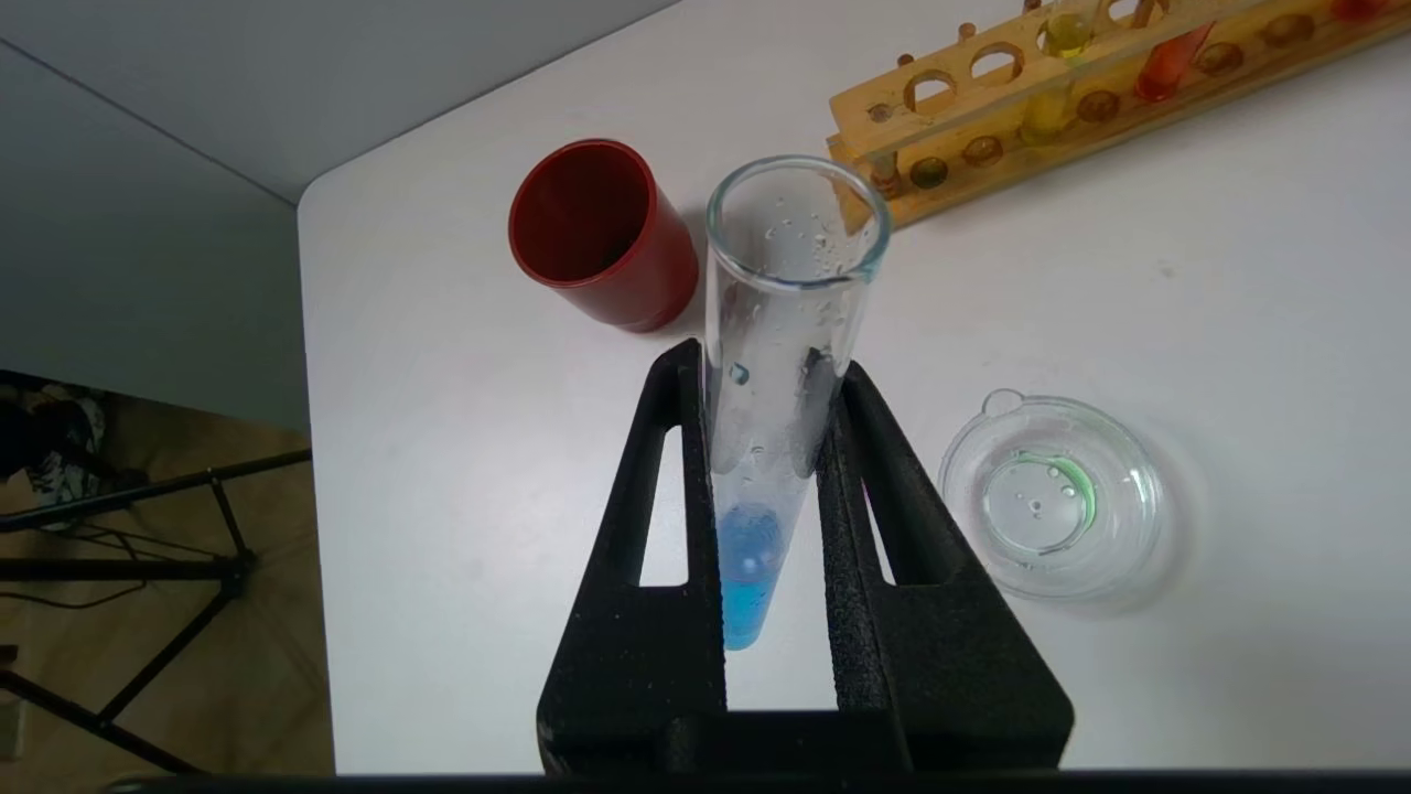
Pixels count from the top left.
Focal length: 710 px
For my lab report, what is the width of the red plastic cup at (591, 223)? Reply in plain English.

About 8.1 centimeters.

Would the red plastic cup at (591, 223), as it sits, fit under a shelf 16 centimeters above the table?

yes

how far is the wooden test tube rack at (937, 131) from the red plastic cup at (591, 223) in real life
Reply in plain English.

Straight line: 19.7 centimeters.

